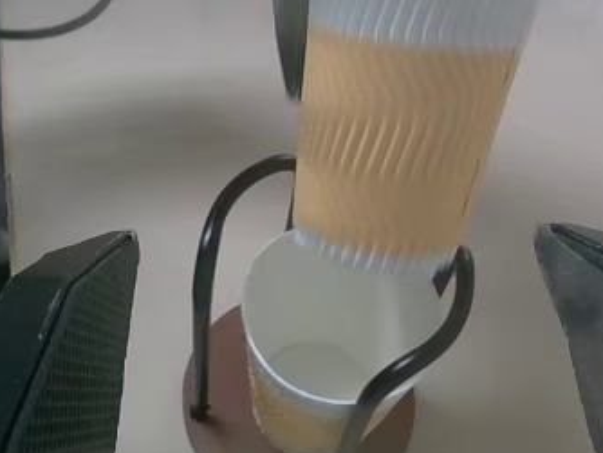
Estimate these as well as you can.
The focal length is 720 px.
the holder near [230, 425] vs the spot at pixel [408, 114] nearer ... the spot at pixel [408, 114]
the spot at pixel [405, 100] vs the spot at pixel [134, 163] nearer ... the spot at pixel [405, 100]
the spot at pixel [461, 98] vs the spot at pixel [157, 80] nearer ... the spot at pixel [461, 98]
